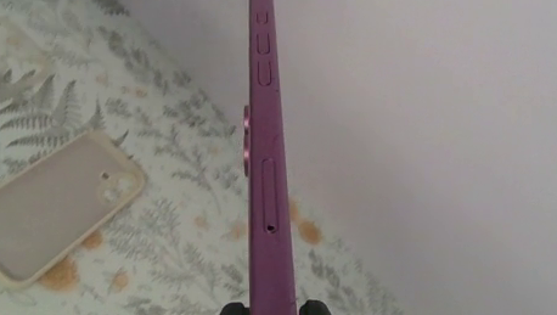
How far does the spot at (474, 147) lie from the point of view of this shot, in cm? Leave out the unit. 45.3
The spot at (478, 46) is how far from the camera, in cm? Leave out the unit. 41.1
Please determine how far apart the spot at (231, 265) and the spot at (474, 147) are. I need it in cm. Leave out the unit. 24.4
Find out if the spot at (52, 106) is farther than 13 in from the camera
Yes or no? yes
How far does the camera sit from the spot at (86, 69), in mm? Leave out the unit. 522
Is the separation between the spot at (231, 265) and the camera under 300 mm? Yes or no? no
